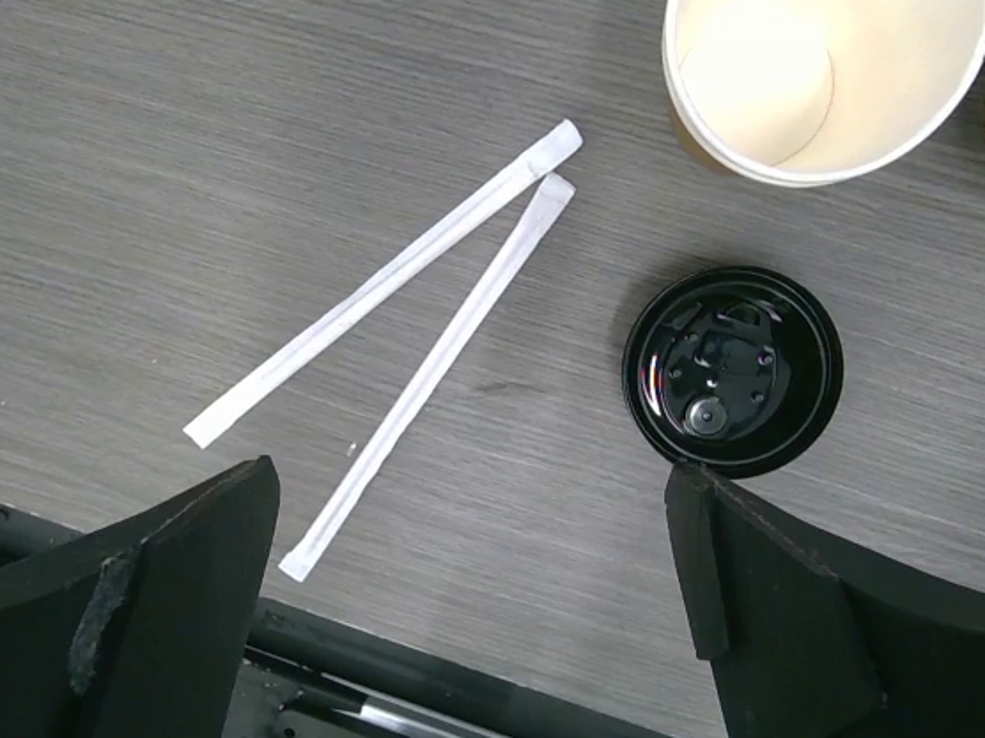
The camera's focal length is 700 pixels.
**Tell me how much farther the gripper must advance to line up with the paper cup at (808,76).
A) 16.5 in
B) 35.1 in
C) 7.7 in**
C

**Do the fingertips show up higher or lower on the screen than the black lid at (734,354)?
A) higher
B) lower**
B

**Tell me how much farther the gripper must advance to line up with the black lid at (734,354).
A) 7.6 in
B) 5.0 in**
B

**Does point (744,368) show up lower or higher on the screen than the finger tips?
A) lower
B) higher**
B

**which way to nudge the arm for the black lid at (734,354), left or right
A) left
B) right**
B

